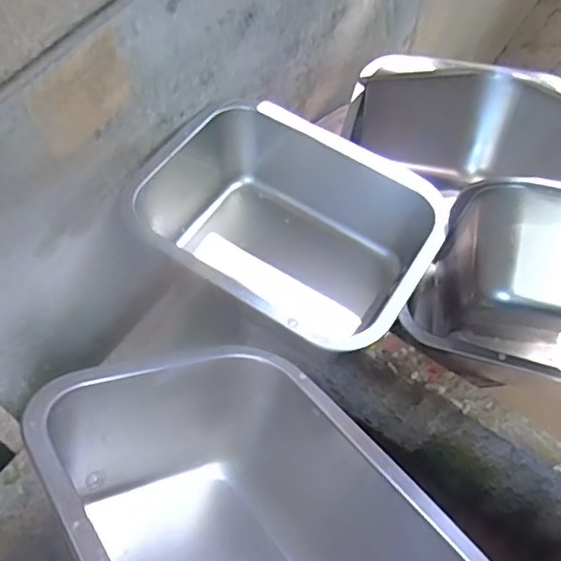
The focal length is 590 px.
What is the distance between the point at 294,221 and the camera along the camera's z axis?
2.097ft

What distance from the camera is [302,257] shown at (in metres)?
0.621

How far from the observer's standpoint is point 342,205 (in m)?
0.639

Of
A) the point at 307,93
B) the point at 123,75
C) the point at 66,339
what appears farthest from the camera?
the point at 307,93

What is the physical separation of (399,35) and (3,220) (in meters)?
0.741

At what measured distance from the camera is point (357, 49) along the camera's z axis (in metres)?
0.855

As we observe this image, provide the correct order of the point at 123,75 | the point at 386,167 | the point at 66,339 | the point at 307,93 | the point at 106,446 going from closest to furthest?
the point at 106,446, the point at 123,75, the point at 386,167, the point at 66,339, the point at 307,93

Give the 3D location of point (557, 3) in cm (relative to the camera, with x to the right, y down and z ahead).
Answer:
(101.1, -101.1, 212.4)

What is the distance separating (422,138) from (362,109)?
0.138 m

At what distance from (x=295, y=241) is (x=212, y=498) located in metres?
0.284

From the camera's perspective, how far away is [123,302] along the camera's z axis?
26.17 inches

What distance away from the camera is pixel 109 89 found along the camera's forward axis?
463 millimetres

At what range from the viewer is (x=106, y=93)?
463 millimetres

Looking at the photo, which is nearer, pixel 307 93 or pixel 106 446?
pixel 106 446

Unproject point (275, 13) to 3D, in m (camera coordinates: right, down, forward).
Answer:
(-0.005, -0.277, 0.610)

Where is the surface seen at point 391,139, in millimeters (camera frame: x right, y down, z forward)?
(128, -162, 679)

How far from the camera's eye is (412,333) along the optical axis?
0.578m

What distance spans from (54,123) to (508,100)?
1.315 ft

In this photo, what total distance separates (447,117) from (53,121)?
1.248 ft

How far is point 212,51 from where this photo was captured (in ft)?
1.800

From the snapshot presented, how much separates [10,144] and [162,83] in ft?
0.510

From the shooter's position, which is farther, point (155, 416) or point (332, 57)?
point (332, 57)

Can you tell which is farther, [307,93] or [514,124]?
[307,93]
